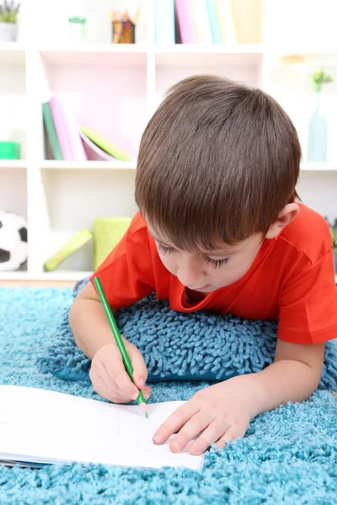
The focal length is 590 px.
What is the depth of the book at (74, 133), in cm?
210.5
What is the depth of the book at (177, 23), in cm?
217.2
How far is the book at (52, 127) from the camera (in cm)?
211.1
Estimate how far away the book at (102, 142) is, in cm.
213.3
